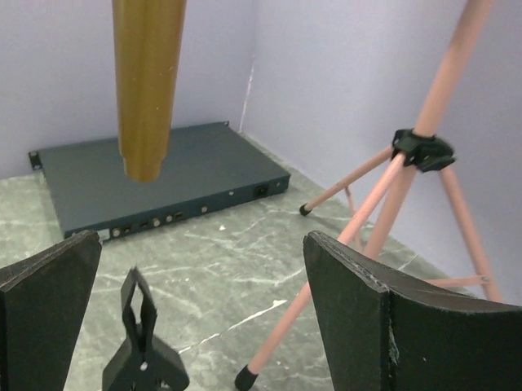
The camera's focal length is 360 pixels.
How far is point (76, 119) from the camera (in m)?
0.756
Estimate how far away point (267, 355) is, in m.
0.387
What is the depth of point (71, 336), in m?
0.121
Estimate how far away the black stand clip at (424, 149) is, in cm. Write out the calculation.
True size: about 3.4 cm
Edge pixels: (418, 169), (428, 137)
Size in pixels = sqrt((428 - 418)^2 + (169 - 137)^2) = 34 px
Distance = focal length * true size / size in pixels = 360 * 3.4 / 34 = 36.0 cm
